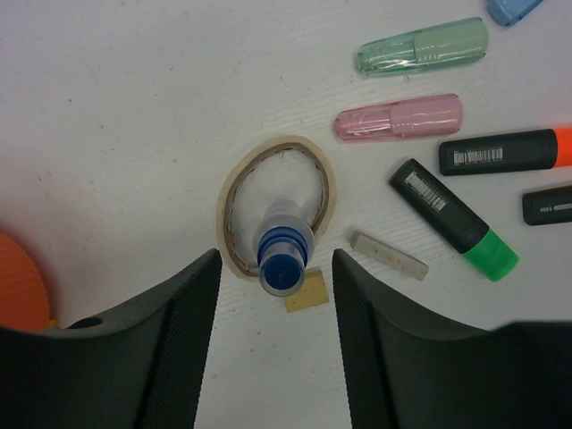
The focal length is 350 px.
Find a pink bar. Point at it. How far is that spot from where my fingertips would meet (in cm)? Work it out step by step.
Where the fingertips would meet: pixel (272, 274), depth ≈ 14.8 cm
Pink bar: pixel (435, 115), depth ≈ 23.2 cm
Forward = object depth - fingertip depth = 23.2 - 14.8 = 8.4 cm
Right of the fingertips ≈ 10.5 cm
Down from the fingertips ≈ -9.2 cm
Distance = √(forward² + right² + down²) = √(8.4² + 10.5² + (-9.2)²) = 16.3 cm
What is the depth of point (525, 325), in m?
0.035
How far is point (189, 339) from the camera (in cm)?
10.7
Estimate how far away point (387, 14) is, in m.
0.236
